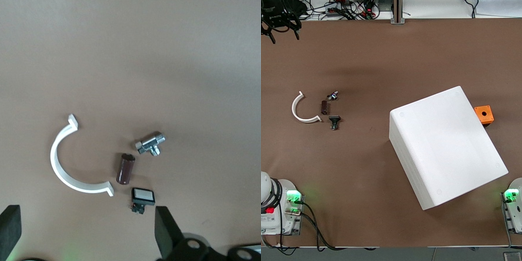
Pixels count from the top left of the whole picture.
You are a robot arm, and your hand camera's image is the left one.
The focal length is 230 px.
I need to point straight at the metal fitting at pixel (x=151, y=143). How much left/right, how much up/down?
107 mm to the right and 16 mm up

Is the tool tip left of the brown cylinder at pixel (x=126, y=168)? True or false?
true

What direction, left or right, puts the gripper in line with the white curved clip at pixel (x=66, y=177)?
left

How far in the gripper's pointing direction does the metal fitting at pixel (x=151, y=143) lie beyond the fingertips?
290 mm

